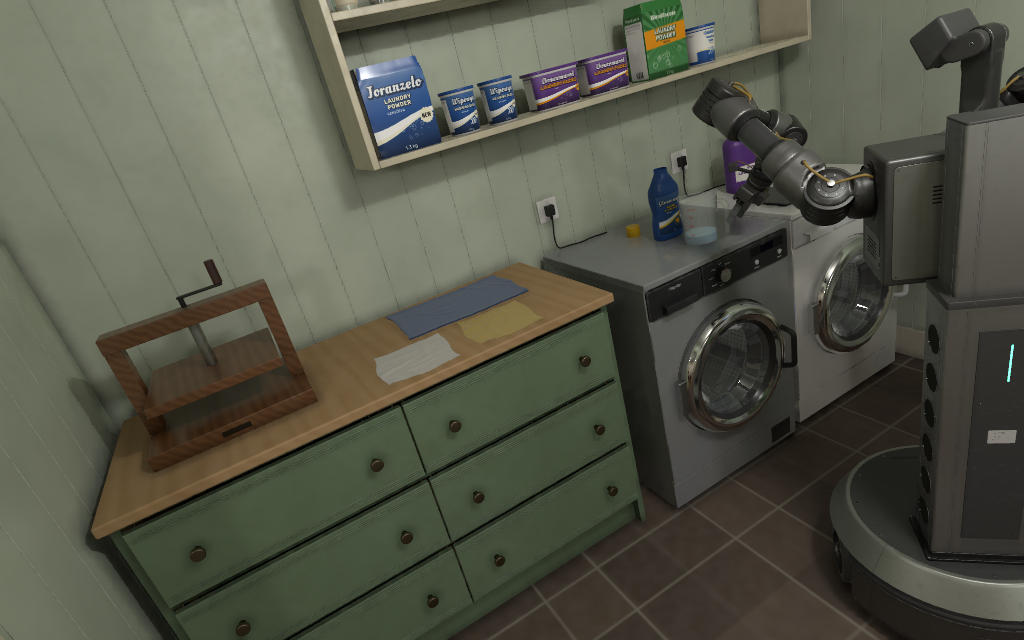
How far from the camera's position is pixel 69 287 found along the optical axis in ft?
4.903

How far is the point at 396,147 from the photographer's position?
1.593 m

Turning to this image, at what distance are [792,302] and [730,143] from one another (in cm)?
65.3

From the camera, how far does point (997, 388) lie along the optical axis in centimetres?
110.5

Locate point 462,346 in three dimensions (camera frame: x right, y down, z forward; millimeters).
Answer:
(-132, 71, 1517)

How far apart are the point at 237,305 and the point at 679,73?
158.8 cm

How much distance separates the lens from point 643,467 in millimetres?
2049

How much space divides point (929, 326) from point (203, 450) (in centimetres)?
161.1

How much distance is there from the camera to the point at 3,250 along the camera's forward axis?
1392 millimetres

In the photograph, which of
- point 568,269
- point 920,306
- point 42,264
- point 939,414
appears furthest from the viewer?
point 920,306

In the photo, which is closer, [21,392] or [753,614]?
[21,392]

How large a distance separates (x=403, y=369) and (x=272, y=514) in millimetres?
450

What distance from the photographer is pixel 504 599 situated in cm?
178.2

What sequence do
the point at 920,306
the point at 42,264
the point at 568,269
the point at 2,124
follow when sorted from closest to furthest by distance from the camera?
1. the point at 2,124
2. the point at 42,264
3. the point at 568,269
4. the point at 920,306

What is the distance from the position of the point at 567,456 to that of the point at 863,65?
187.3cm

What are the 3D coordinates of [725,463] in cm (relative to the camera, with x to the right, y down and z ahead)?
(75.5, 50.7, 200.9)

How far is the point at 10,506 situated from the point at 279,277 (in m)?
0.897

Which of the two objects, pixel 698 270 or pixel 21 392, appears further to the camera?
pixel 698 270

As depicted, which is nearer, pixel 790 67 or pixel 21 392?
pixel 21 392

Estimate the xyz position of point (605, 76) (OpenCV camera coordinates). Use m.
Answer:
(0.305, -0.794, 1.853)

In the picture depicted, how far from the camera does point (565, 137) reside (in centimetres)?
206.9

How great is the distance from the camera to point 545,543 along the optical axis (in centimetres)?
173.8

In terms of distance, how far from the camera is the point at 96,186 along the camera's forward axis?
146.9 cm
